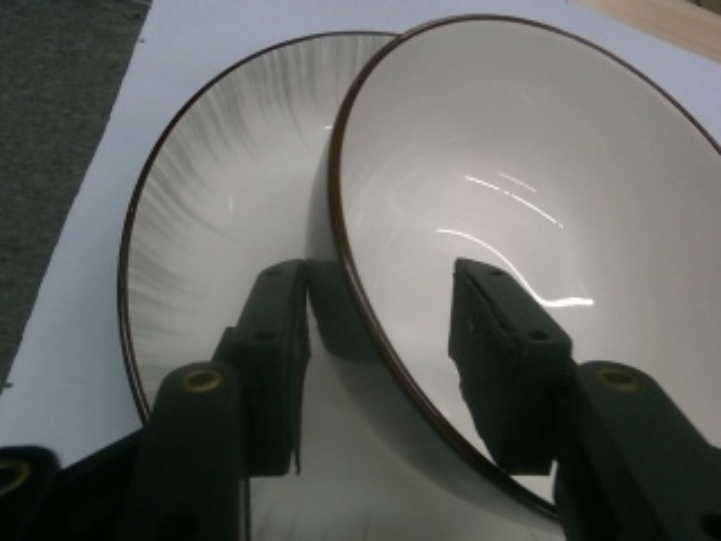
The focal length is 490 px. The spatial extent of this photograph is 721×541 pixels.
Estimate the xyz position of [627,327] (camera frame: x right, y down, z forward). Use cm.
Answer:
(7.6, 1.7, 14.4)

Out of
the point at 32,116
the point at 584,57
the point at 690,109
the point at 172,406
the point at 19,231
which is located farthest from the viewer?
the point at 32,116

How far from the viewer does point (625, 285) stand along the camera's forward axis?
0.147 meters

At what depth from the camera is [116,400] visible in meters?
0.124

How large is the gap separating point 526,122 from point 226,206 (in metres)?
0.089

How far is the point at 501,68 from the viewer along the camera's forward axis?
0.410ft

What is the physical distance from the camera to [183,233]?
4.97 inches

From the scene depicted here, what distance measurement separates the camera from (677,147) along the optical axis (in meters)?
0.132

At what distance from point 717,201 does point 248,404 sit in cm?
12.9

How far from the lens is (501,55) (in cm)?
12.1

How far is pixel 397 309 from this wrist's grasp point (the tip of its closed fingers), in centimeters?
4.1

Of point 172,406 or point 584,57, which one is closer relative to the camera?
point 172,406

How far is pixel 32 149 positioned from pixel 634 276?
0.955m

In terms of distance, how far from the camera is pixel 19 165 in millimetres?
793

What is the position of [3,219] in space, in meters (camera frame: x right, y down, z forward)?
(-0.579, -0.082, 0.751)

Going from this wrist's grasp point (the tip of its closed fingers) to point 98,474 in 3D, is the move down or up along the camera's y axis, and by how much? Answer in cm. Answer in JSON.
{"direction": "down", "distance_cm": 1.9}

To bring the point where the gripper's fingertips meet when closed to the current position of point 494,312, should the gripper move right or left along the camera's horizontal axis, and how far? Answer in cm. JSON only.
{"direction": "right", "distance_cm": 1.8}

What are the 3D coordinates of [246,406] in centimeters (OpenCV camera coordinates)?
(-1.7, 2.0, 7.1)

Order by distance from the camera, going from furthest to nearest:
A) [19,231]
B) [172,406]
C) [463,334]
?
[19,231]
[463,334]
[172,406]

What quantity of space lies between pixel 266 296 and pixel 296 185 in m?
0.078

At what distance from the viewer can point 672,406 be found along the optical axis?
6.3 cm

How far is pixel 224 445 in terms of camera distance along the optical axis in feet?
0.180

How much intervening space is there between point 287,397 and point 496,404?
0.109ft

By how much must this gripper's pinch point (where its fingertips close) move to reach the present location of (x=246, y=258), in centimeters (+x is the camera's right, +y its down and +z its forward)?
(-3.7, -1.0, 2.7)

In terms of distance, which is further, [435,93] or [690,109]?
[690,109]

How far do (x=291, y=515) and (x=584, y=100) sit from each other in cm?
13.1

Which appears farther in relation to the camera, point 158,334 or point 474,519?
point 474,519
